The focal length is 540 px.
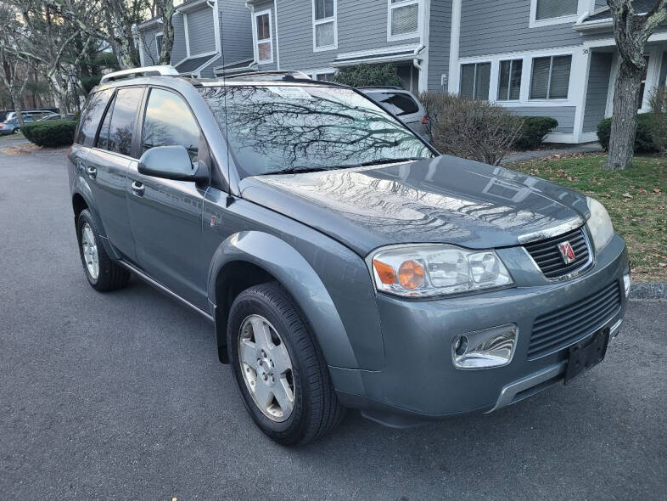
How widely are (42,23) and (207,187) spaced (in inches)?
1083

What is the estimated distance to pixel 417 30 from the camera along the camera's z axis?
1683cm

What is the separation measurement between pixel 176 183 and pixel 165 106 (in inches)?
25.1

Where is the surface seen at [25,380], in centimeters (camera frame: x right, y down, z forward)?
(-200, 85, 350)

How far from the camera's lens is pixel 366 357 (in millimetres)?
2223

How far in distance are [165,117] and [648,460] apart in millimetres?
3379

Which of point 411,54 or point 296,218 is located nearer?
point 296,218

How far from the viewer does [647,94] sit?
1353cm

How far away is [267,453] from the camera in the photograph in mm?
2742

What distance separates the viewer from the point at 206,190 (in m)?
3.06

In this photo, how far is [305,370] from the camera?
241 cm

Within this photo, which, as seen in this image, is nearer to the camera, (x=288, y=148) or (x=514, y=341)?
(x=514, y=341)

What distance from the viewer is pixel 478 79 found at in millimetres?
16751

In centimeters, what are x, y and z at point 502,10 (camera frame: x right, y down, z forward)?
(488, -691, 1554)

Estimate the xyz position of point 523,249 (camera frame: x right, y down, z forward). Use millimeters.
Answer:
(807, -5, 2295)

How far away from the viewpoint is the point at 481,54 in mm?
16391

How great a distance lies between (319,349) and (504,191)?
1287 mm

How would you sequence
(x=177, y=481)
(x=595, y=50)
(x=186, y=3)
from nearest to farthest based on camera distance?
(x=177, y=481) < (x=595, y=50) < (x=186, y=3)

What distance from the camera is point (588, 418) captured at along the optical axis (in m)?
2.95

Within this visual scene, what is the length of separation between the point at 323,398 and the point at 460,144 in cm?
641

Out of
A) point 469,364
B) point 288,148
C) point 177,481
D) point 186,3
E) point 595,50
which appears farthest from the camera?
point 186,3

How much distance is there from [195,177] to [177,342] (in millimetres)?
1572

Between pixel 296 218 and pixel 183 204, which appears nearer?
pixel 296 218
